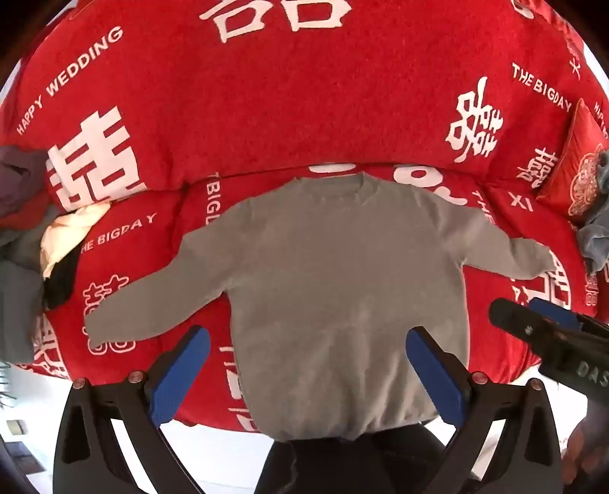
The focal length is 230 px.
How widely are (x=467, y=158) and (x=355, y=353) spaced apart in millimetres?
490

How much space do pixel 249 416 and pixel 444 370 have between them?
382 mm

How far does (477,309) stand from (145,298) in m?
0.657

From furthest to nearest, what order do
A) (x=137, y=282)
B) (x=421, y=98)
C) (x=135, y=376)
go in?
1. (x=137, y=282)
2. (x=421, y=98)
3. (x=135, y=376)

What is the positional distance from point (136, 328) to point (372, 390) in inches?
17.91

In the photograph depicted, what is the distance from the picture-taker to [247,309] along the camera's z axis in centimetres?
36.5

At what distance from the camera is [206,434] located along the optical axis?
2.142ft

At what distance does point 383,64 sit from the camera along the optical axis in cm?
26.9

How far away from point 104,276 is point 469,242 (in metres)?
0.814

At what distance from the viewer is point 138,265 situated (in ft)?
1.389

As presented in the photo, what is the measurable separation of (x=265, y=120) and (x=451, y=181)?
1.487 feet

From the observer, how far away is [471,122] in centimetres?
33.3

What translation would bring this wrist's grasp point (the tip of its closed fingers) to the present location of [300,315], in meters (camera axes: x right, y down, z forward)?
(-0.008, 0.054, 0.231)

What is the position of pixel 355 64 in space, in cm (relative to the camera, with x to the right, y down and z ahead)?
(7.9, -31.0, 27.2)

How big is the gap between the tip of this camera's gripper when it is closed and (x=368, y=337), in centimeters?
25.0

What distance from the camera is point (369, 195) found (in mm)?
447

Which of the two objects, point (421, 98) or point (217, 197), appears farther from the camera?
point (217, 197)

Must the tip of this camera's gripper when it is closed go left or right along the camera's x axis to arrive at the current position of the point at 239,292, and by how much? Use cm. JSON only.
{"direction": "left", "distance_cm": 11.0}

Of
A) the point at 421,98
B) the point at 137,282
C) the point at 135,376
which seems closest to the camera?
the point at 135,376

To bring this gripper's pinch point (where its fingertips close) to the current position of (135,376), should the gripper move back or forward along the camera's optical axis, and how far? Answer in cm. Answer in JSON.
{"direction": "back", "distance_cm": 6.3}

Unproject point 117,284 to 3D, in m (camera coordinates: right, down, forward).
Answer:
(-0.421, 0.058, 0.399)

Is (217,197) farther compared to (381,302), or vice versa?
(217,197)

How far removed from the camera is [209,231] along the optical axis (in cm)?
42.2

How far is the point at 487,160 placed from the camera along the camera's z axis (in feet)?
1.404

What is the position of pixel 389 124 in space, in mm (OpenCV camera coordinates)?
(154, -248, 360)

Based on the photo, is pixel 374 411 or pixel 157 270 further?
pixel 157 270

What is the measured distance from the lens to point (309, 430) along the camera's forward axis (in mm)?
324
